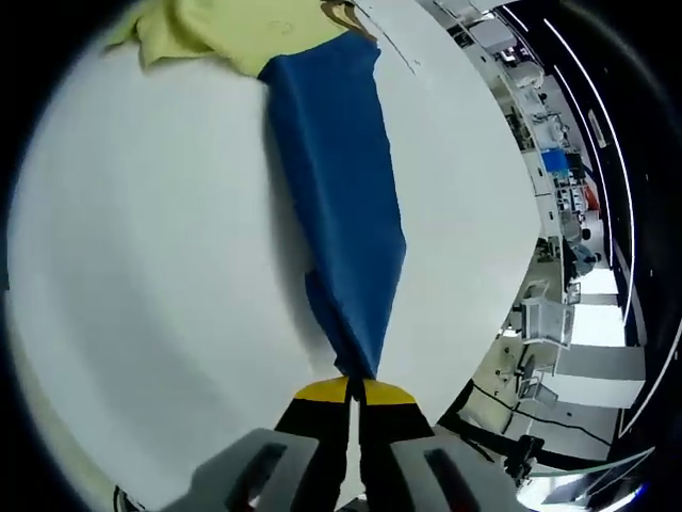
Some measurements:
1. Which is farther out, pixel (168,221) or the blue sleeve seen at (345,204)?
Probably the blue sleeve seen at (345,204).
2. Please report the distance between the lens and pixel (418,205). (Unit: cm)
I'd estimate 20.7cm.
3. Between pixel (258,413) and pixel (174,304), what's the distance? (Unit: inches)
Close to 3.4in.
